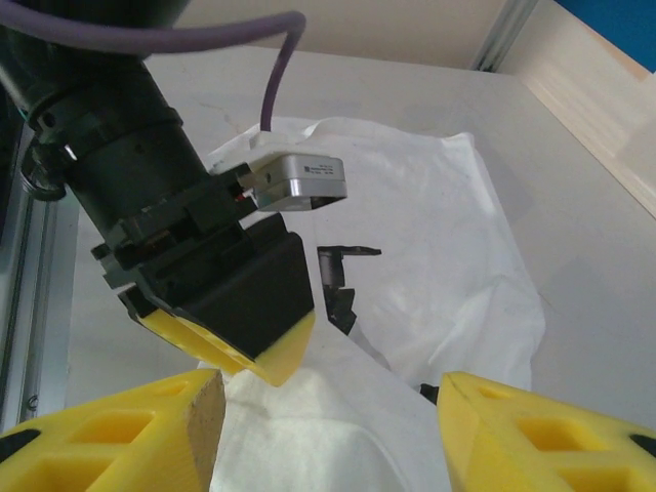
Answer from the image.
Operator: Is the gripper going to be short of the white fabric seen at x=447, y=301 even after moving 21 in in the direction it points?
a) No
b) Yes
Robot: a
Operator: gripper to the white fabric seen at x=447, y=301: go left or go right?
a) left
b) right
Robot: b
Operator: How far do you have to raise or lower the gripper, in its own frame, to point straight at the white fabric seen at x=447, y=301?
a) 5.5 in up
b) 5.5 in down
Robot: b
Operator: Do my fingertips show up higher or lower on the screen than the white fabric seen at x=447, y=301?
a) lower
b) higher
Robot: a
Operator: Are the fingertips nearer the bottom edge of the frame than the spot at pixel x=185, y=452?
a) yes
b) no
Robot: b
